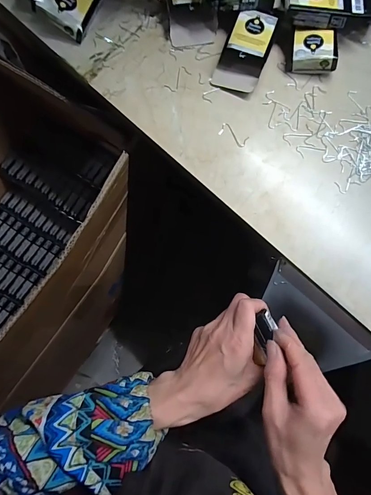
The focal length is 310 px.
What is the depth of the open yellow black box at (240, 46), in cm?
36.9
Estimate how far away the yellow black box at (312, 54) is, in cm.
37.0
